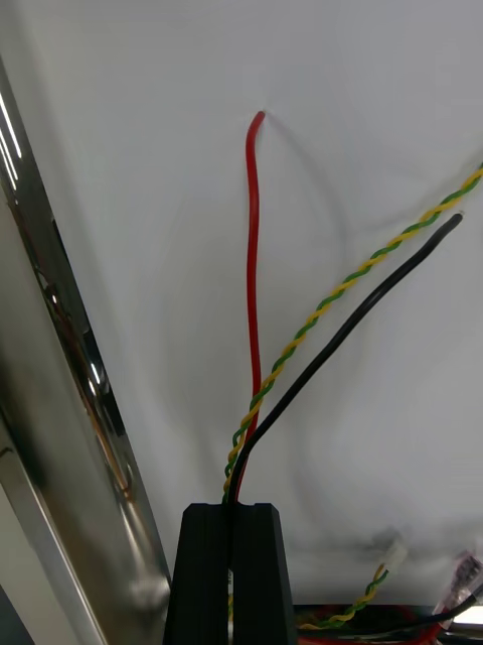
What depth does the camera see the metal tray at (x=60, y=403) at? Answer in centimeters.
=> 11.2 cm
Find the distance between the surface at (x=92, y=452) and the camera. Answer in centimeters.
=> 12.1 cm
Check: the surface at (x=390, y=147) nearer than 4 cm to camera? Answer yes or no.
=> no
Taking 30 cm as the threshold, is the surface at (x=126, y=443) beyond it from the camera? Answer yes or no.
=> no
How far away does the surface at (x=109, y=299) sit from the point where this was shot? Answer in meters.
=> 0.113 m
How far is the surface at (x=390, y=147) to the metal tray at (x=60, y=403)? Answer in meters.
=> 0.106 m
